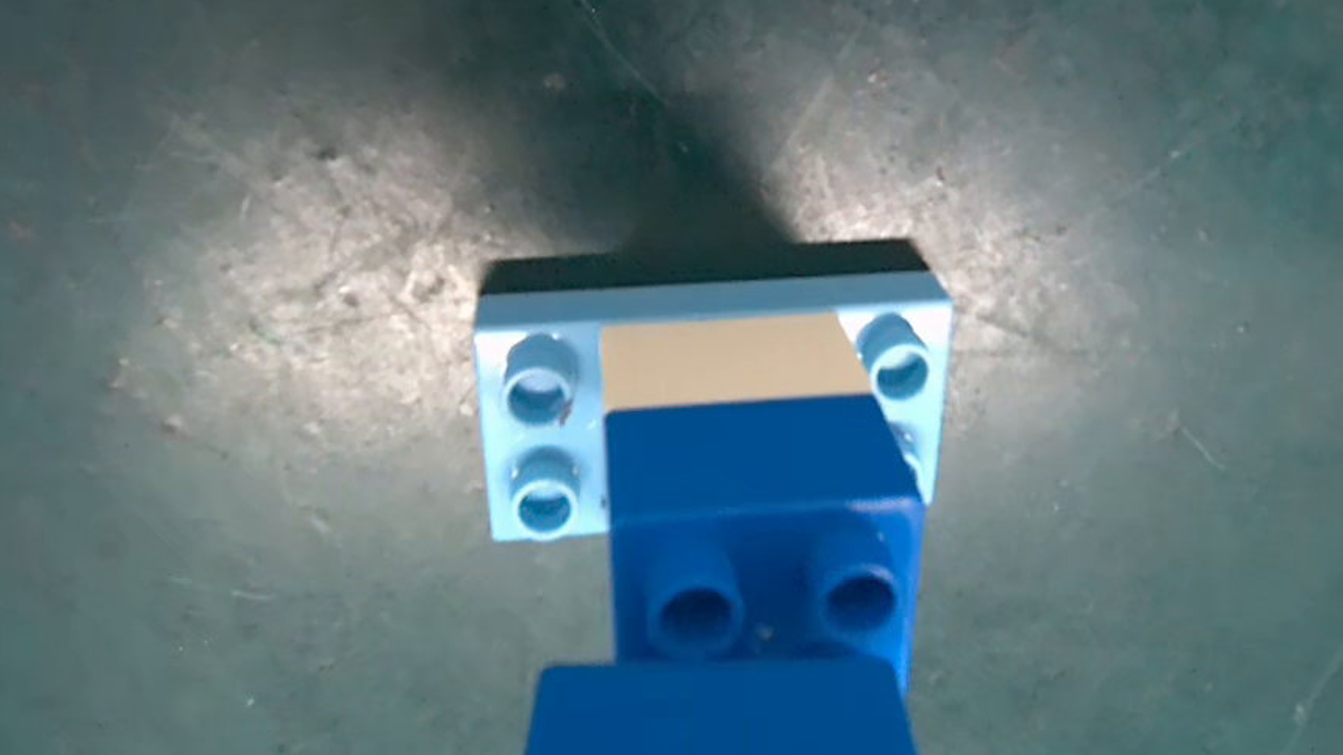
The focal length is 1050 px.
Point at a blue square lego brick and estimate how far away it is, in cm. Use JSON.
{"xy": [768, 516], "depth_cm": 9.7}
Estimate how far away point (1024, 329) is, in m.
0.15
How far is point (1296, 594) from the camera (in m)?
0.18
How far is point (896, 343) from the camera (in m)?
0.14
